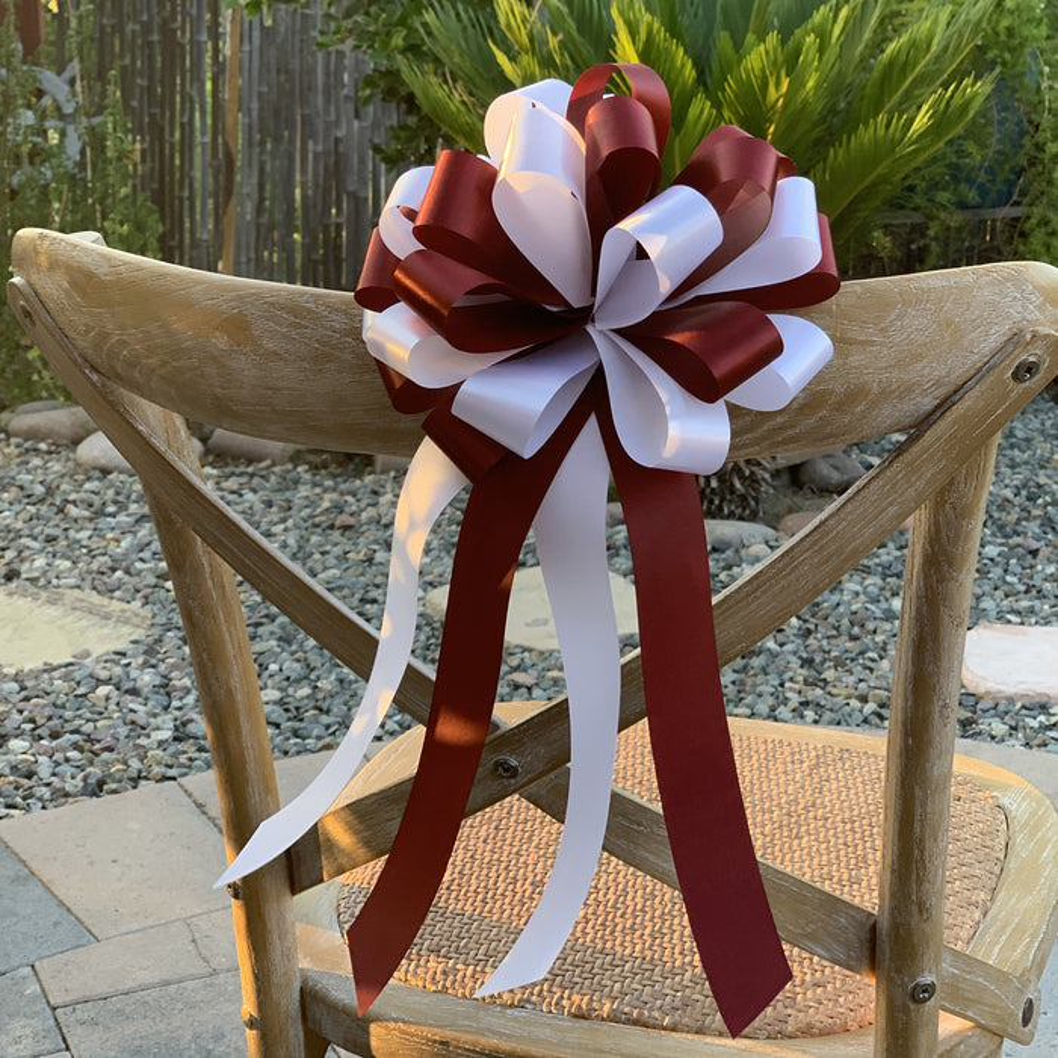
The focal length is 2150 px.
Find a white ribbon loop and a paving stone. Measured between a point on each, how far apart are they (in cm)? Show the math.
White ribbon loop: pixel (546, 198), depth ≈ 94.3 cm
Paving stone: pixel (538, 609), depth ≈ 300.2 cm
Gap across the image ≈ 25.7 cm
Depth gap = 300.2 − 94.3 = 205.9 cm
Straight-line distance = √(gap across the image² + depth gap²) = √(25.7² + 205.9²) = 207.5 cm
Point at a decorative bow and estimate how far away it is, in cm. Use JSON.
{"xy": [540, 434], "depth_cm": 96.6}
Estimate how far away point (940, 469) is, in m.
0.995
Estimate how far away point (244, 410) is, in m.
1.008
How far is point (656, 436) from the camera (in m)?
0.955
